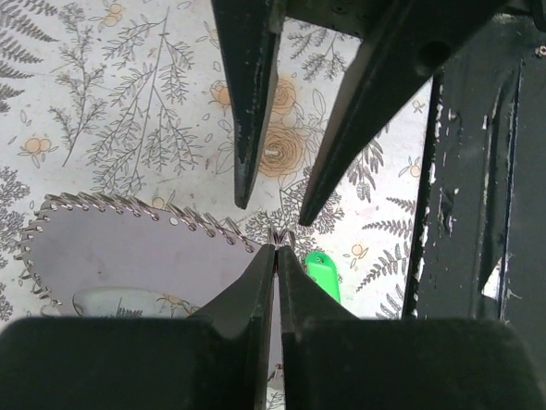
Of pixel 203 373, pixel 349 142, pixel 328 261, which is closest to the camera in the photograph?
pixel 203 373

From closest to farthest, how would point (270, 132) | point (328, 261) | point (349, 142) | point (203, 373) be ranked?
point (203, 373) → point (349, 142) → point (328, 261) → point (270, 132)

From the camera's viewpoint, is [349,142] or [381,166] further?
[381,166]

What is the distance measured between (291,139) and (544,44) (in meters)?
0.22

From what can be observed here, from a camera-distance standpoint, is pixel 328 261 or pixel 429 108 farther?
pixel 429 108

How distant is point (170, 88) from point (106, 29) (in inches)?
2.56

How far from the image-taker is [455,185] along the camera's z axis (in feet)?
0.84

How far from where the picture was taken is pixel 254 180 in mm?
137

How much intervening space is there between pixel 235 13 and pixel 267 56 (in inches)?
0.54

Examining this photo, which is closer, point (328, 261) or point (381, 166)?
point (328, 261)

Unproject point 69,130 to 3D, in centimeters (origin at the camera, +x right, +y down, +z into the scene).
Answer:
(-13.9, -5.1, 24.8)

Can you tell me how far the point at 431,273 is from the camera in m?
0.25

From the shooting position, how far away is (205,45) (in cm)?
26.4

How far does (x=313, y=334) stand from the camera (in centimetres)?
3.7

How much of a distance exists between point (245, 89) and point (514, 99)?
10.15 inches

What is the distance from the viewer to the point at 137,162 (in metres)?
0.25

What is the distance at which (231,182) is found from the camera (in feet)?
0.82

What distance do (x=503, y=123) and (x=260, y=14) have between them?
25.2 centimetres

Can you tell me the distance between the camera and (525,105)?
0.27m

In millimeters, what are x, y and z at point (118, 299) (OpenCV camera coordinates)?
(-99, 61, 233)

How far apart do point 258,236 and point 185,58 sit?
5.47 inches

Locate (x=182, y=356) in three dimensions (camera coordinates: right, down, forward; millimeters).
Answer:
(-8, 14, 33)

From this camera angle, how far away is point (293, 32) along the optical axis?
0.884 ft
